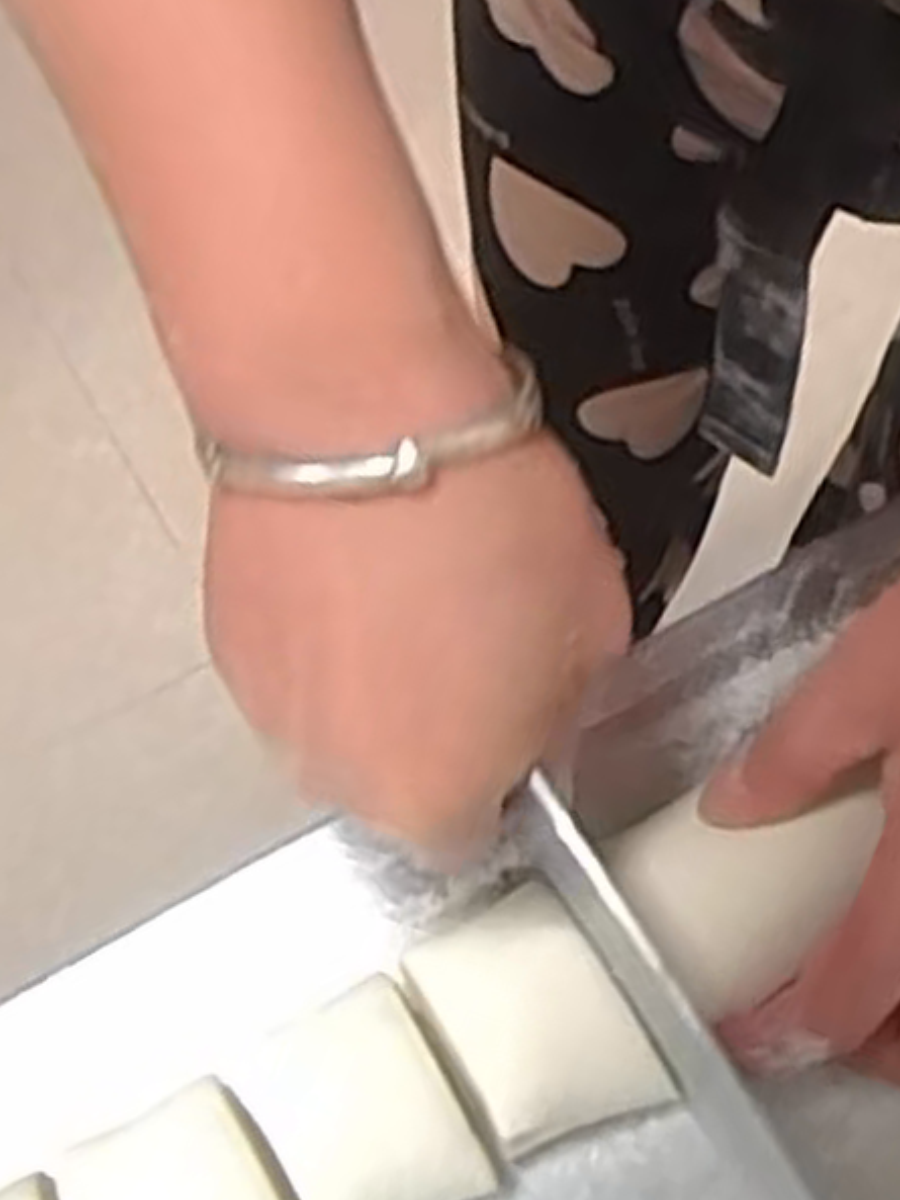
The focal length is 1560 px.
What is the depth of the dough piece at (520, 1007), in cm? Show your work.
Edge pixels: (478, 913), (597, 1127)
True size: about 5.7 cm
Size in pixels = sqrt((597 - 478)^2 + (1127 - 913)^2) = 245 px
Depth = focal length * true size / size in pixels = 1560 * 5.7 / 245 = 36.3 cm
